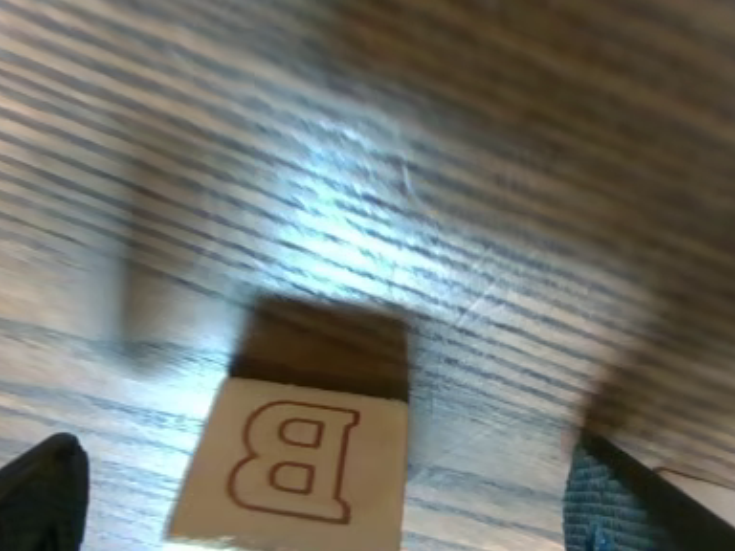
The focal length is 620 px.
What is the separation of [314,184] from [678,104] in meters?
0.042

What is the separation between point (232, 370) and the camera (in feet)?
0.331

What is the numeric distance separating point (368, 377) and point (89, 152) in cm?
5.3

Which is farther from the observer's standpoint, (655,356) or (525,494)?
(525,494)

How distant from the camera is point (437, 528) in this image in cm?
12.0

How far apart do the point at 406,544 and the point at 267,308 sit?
0.061 metres

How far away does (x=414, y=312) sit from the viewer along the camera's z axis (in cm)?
9.0

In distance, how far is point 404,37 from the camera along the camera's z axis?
0.220ft

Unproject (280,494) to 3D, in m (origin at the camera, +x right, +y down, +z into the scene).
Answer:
(-0.012, 0.029, 0.084)

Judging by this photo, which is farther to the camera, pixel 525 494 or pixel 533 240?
pixel 525 494

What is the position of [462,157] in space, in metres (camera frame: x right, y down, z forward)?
(0.011, -0.014, 0.075)

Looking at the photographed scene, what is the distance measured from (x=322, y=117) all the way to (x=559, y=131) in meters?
0.027

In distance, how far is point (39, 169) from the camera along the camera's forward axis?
8.2 centimetres

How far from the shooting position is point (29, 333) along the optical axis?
0.331 ft

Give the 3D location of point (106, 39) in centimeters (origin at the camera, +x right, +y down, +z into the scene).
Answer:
(-3.1, -2.8, 7.0)

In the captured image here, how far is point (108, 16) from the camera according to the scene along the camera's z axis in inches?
2.69

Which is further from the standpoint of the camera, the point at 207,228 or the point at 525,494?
the point at 525,494

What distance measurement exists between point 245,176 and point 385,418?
4.3cm

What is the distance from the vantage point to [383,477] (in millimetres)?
88

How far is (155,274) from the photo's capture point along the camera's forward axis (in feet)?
0.297

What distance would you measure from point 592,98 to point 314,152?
3.2 cm
